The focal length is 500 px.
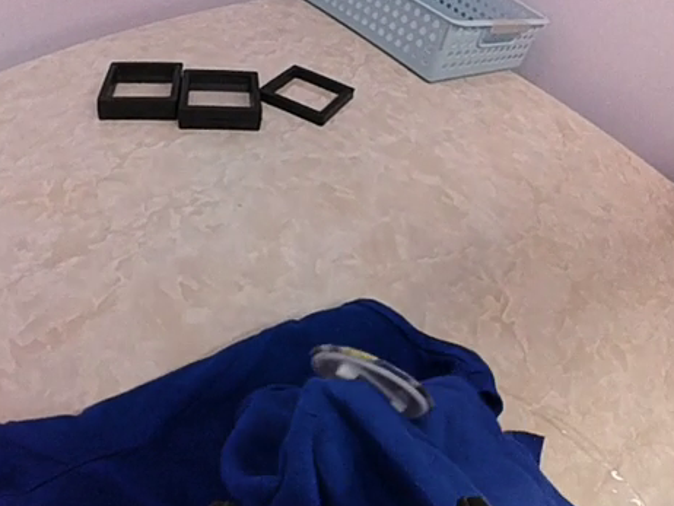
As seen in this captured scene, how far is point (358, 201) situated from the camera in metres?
0.38

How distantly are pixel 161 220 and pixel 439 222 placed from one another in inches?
8.10

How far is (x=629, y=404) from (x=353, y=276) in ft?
0.70

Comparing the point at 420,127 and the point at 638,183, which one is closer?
the point at 420,127

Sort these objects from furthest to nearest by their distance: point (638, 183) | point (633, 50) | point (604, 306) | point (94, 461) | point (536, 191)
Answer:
point (633, 50)
point (638, 183)
point (536, 191)
point (604, 306)
point (94, 461)

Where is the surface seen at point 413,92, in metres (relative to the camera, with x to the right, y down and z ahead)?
(0.081, -0.170, 0.520)

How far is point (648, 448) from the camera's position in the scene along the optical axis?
11.07 inches

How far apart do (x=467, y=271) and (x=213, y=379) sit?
7.74 inches

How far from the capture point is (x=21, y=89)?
15.98 inches

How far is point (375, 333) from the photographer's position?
28.7cm

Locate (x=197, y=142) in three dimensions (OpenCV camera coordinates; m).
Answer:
(-0.112, -0.089, 0.395)

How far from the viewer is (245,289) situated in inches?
12.17

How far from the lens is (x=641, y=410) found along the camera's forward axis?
11.88 inches

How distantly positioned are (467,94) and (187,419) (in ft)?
1.52

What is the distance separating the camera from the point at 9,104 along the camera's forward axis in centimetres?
38.8

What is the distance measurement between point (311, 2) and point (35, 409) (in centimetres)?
59.9

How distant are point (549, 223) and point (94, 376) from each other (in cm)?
36.9

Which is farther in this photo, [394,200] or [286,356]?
[394,200]

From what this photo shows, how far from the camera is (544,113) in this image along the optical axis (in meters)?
0.56

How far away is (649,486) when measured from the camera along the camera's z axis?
26.2cm

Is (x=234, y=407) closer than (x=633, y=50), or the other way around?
(x=234, y=407)

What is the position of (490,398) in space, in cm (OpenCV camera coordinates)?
(7.7, 7.3, 24.1)

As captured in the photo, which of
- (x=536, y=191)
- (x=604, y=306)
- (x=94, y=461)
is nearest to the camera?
(x=94, y=461)
